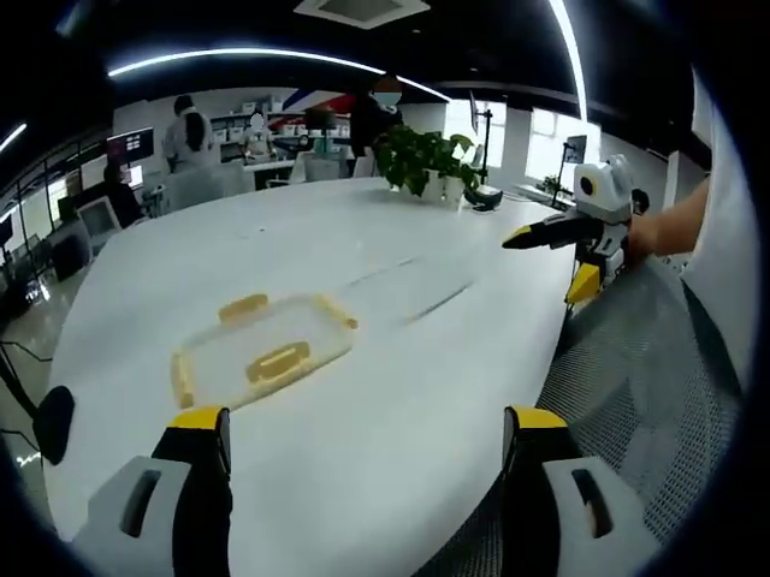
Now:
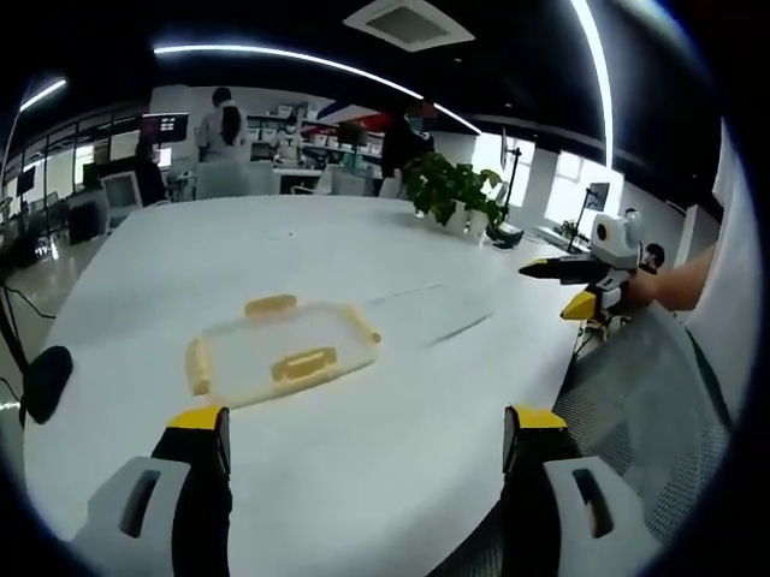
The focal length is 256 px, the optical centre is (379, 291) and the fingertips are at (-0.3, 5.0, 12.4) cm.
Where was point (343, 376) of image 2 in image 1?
[321, 368]
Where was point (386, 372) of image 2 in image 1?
[365, 357]
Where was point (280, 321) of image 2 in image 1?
[254, 321]
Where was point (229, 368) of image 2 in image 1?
[208, 377]
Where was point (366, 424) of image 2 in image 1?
[348, 415]
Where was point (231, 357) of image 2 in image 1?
[211, 365]
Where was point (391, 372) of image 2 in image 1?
[370, 356]
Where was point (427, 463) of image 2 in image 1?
[417, 449]
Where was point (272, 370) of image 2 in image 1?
[248, 373]
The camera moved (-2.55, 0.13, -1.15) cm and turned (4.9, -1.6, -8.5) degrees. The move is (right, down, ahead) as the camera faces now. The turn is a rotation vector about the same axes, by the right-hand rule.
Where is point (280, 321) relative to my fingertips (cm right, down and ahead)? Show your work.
Match in image 1: (254, 321)
Lens distortion: too large to triangulate
Depth by eye ~ 28.3 cm
Right of the camera ~ -11.6 cm
Down from the camera ~ 3.5 cm
From the fingertips = (right, down, depth) - fingertips = (-11.6, 3.5, 28.3) - (-0.3, 5.0, 12.4) = (-11.3, -1.5, 15.9) cm
Is that point where the fingertips would close? no
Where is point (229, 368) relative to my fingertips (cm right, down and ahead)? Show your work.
Match in image 1: (208, 377)
Lens distortion: too large to triangulate
Depth by eye ~ 20.6 cm
Right of the camera ~ -14.4 cm
Down from the camera ~ 7.4 cm
From the fingertips = (right, down, depth) - fingertips = (-14.4, 7.4, 20.6) - (-0.3, 5.0, 12.4) = (-14.1, 2.4, 8.2) cm
Is that point where the fingertips would close? no
